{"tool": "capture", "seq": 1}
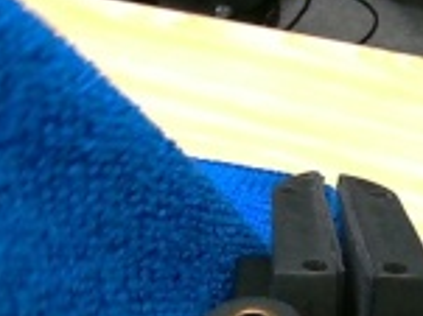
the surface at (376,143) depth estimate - 28.2cm
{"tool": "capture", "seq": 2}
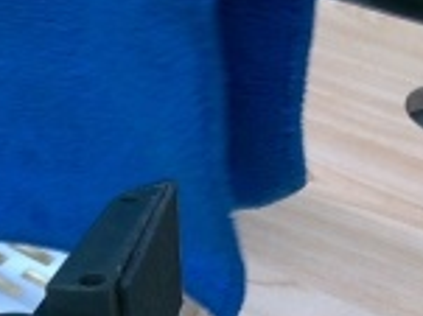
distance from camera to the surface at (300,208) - 27.8cm
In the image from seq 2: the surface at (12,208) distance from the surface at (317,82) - 20.8cm
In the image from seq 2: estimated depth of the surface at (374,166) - 29.8cm
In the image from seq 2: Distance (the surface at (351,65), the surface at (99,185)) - 22.5cm
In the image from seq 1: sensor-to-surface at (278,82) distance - 33.1cm
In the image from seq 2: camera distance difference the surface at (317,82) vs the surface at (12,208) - 15.5cm
